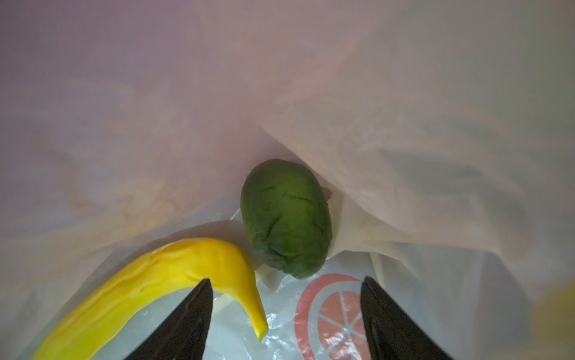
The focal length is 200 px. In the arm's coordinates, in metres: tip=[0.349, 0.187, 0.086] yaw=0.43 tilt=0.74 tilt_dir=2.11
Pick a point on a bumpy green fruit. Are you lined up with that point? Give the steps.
Bumpy green fruit: pixel (284, 204)
Where the gripper would land, going straight down: (287, 274)
Offset right in the image ~ -0.001 m
Offset up in the image ~ 0.041 m
Image right, in the arm's axes = (cos(yaw), sin(yaw)) = (cos(0.43), sin(0.43)) = (0.909, 0.417)
Image up, in the arm's axes = (-sin(yaw), cos(yaw)) = (-0.417, 0.909)
Move = offset right * image right + offset up * image up = -0.001 * (0.909, 0.417) + 0.041 * (-0.417, 0.909) = (-0.018, 0.037) m
Goal = tip + move = (0.349, 0.187) + (-0.018, 0.037) = (0.331, 0.224) m
Length of the move = sqrt((-0.018)**2 + 0.037**2) = 0.041 m
Lined up (within 0.02 m)? 0.041 >= 0.02, so no
